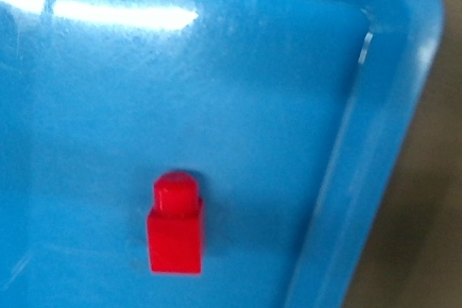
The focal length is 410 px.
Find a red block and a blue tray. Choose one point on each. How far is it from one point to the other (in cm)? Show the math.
Red block: at (176, 216), depth ≈ 24.2 cm
Blue tray: at (97, 62), depth ≈ 24.0 cm
Offset in the image plane ≈ 10.1 cm
Depth offset = 24.2 − 24.0 = 0.2 cm
Straight-line distance = √(offset in the image plane² + depth offset²) = √(10.1² + 0.2²) = 10.1 cm
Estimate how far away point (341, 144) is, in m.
0.24
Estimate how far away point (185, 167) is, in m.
0.26
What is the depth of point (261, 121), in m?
0.24
